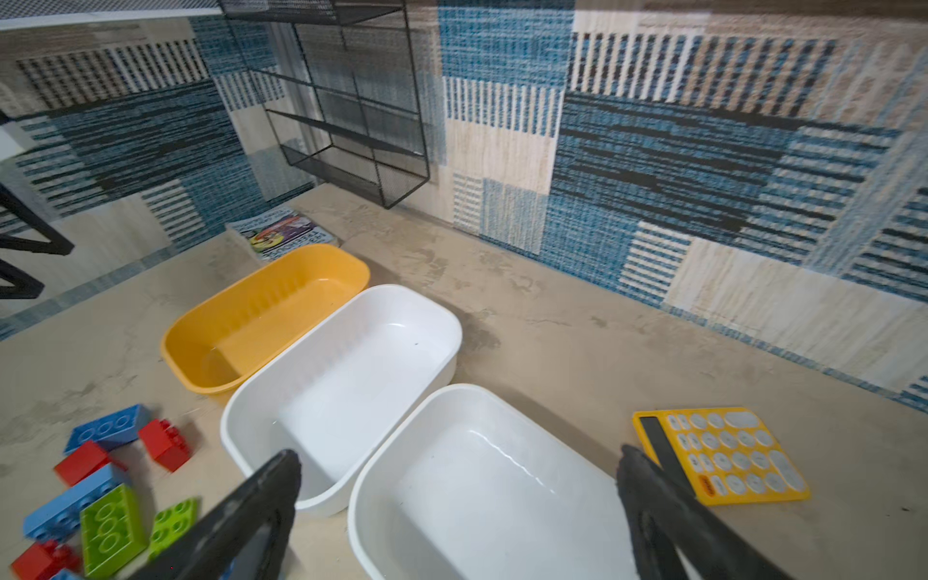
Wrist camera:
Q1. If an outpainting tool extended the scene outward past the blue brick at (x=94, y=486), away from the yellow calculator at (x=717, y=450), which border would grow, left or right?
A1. Left

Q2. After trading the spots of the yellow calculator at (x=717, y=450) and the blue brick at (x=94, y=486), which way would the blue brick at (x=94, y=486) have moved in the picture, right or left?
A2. Right

